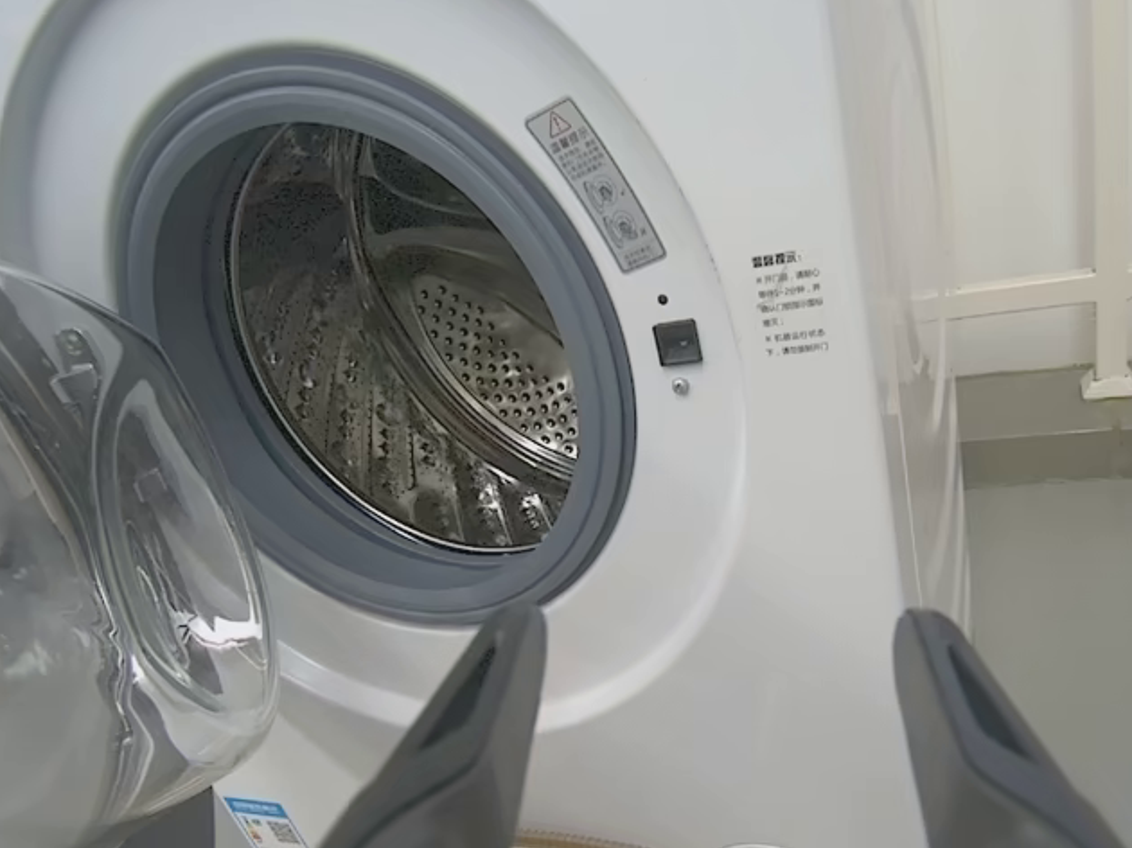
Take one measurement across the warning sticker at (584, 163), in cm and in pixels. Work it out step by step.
Real size ≈ 7.9 cm
Opposite edges: (548, 107), (649, 263)
Size in pixels = √((649 - 548)² + (263 - 107)²) = 186 px
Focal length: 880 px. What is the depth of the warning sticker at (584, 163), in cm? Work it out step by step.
Depth = focal length × real size / size in pixels = 880 × 7.9 / 186 = 37.4 cm
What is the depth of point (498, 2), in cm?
36.6
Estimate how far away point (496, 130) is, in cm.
39.6
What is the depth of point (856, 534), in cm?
42.0
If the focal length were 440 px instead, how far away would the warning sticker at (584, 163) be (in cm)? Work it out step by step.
Depth = focal length × real size / size in pixels = 440 × 7.9 / 186 = 18.7 cm
